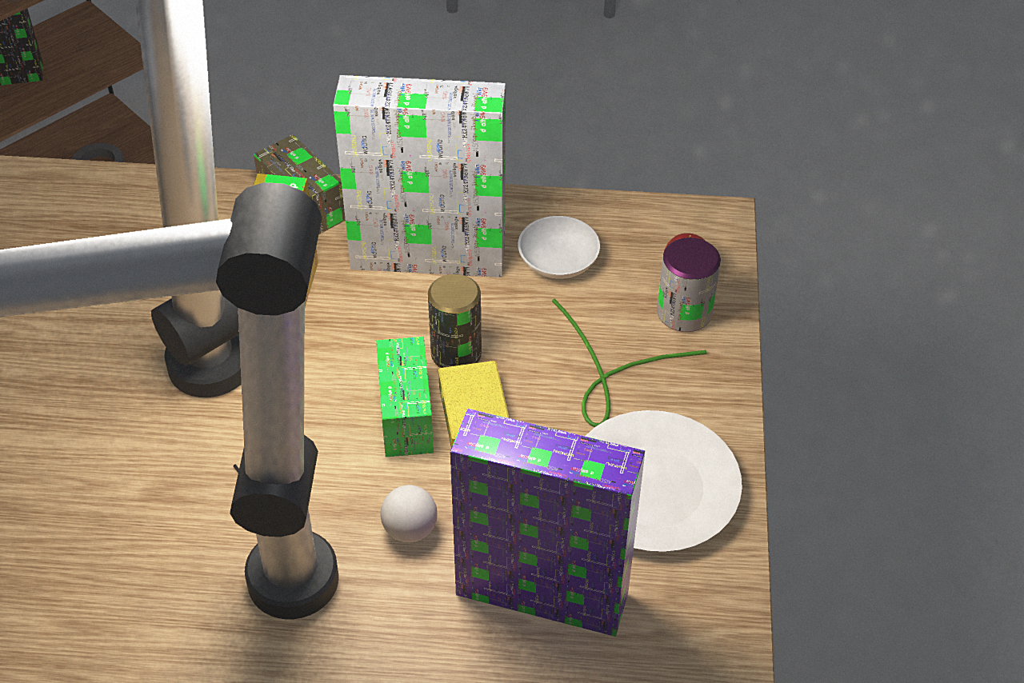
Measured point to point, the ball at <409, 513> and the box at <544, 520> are 0.7 feet apart.
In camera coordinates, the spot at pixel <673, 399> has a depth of 6.4 feet.
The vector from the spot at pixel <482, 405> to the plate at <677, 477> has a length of 0.8 feet.
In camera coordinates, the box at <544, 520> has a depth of 5.3 feet.
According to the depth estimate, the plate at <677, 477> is 6.2 feet from the camera.
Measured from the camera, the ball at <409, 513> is 5.8 feet away.
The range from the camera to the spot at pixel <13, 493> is 6.1 feet.
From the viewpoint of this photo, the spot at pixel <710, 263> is 6.4 feet away.
